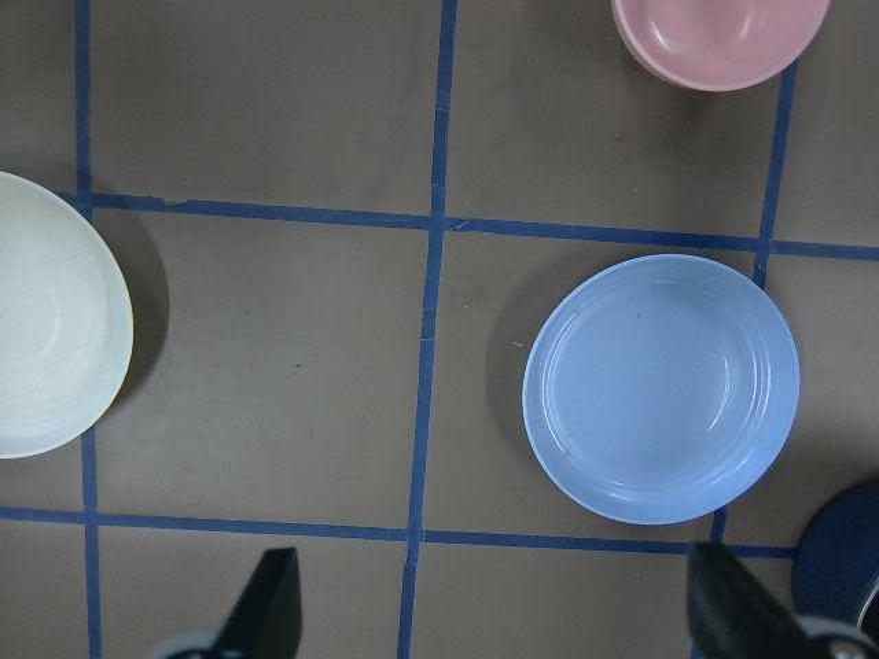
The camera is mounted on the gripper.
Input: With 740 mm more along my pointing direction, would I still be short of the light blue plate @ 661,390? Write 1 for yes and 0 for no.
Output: 0
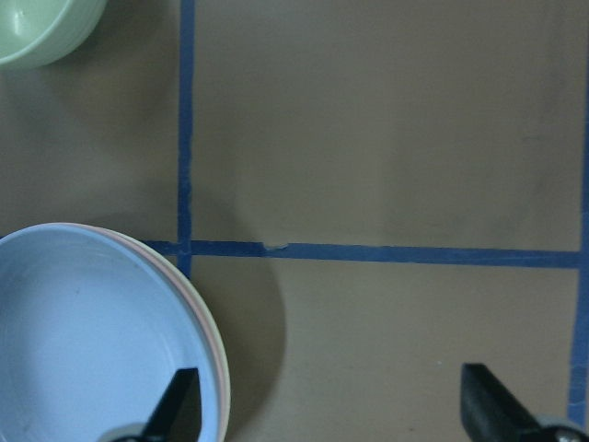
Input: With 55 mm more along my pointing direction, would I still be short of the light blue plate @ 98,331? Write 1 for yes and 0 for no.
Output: 1
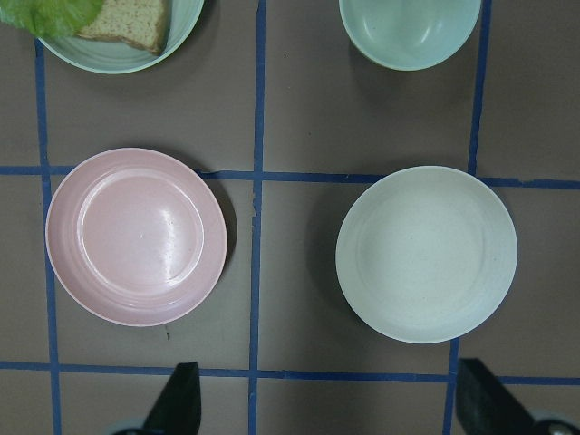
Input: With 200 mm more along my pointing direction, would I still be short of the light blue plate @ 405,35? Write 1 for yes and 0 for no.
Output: 1
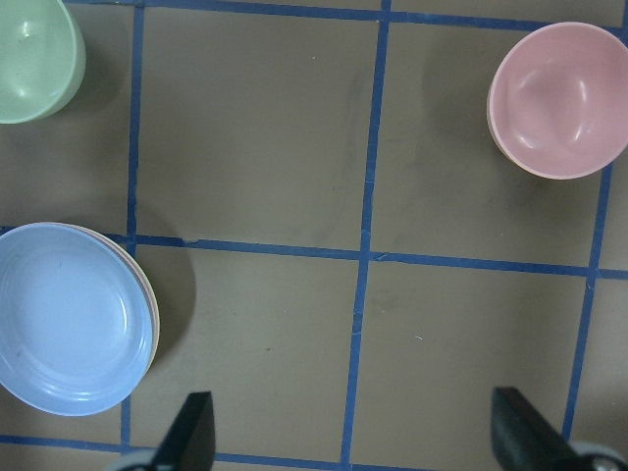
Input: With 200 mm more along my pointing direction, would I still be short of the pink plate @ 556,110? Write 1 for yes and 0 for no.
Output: 1
